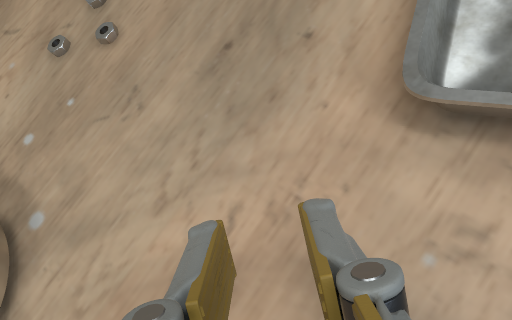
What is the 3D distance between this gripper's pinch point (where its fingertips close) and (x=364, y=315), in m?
0.07

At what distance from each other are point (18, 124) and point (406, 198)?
313 mm

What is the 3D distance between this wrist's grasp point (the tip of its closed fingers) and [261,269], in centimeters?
9.7

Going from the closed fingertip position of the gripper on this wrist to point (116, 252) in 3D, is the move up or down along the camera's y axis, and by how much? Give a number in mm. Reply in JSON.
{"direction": "down", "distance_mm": 23}

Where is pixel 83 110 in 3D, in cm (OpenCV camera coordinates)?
(-13.4, -3.9, 37.3)

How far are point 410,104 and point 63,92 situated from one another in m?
0.27

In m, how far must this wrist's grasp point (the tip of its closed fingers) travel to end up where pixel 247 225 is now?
0.11

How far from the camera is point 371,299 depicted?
11.4 centimetres

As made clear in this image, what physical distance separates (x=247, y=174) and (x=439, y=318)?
0.13 meters

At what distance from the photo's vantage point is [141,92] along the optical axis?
1.176 ft

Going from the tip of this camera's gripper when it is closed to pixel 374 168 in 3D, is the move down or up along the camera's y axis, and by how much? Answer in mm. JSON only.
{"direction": "up", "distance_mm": 31}

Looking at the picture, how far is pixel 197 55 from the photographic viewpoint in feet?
1.16

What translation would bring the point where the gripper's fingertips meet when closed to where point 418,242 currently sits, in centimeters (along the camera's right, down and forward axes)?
(7.7, 0.6, 7.0)

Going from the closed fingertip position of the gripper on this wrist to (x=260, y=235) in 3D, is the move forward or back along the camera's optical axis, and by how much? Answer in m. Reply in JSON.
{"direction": "forward", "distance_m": 0.103}

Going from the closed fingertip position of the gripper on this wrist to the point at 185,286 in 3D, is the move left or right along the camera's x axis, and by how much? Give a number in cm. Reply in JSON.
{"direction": "left", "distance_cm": 2.4}

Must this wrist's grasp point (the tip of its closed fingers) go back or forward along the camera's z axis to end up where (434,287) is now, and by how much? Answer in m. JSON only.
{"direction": "forward", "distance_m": 0.058}

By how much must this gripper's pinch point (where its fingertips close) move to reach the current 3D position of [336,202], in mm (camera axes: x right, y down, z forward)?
(41, -12, 95)

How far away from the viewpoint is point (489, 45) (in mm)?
271

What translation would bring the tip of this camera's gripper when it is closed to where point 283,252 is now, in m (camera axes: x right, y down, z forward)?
(0.011, 0.015, 0.093)

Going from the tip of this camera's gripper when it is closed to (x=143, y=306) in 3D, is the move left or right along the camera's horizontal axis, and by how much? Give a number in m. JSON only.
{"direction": "left", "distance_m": 0.034}
